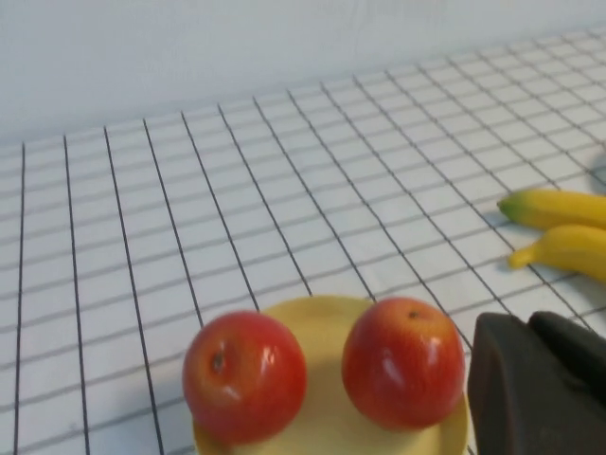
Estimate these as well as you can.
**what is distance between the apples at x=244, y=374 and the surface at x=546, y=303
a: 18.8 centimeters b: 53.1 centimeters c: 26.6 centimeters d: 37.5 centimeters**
c: 26.6 centimeters

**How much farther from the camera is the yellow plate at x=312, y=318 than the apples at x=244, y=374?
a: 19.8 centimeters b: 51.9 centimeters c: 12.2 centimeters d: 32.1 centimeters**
c: 12.2 centimeters

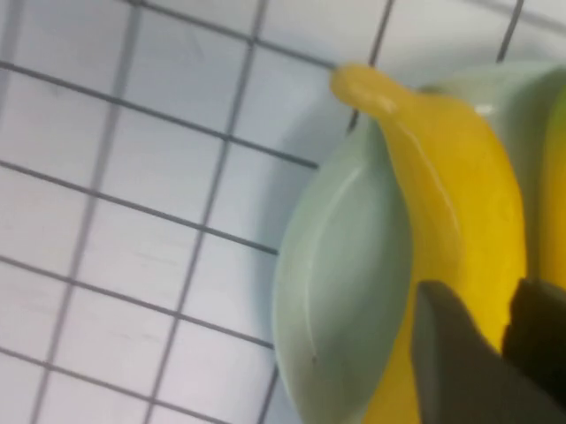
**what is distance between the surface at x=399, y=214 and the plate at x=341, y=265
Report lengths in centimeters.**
3.5 centimeters

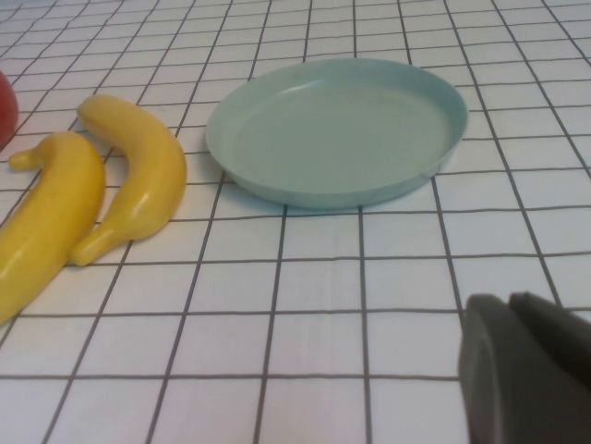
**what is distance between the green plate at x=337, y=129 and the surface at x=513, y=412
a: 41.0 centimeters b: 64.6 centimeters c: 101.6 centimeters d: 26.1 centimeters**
a: 41.0 centimeters

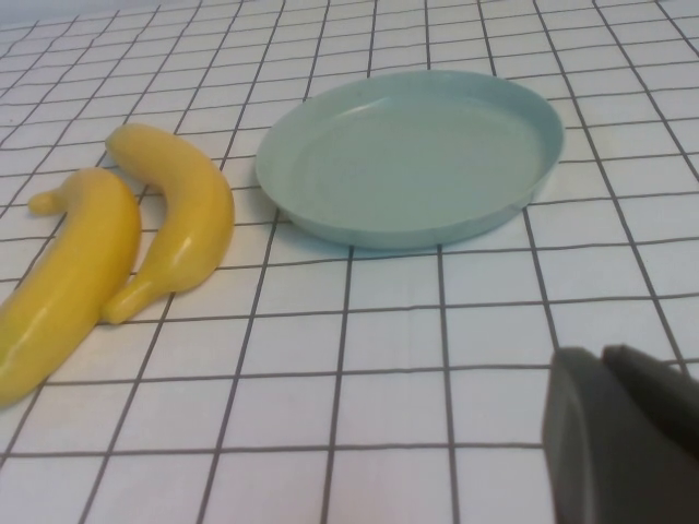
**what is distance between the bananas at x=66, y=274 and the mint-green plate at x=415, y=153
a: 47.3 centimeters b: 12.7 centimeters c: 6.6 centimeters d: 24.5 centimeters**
d: 24.5 centimeters

